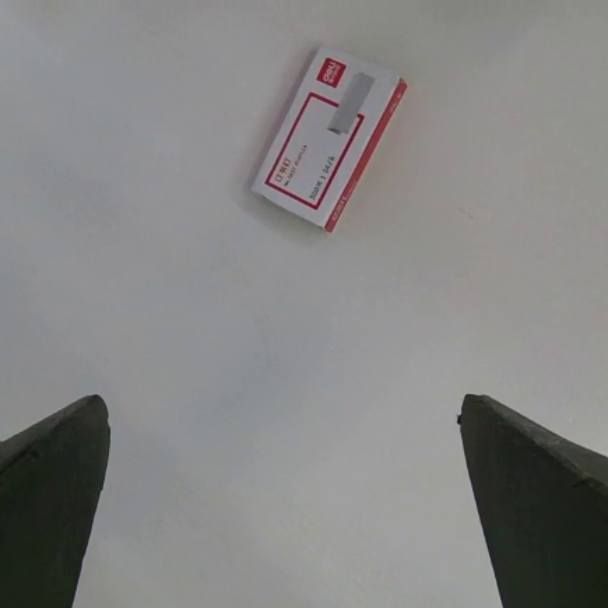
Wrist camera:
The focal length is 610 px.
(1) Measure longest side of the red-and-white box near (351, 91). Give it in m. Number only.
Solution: 0.07
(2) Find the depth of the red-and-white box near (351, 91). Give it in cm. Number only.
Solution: 25
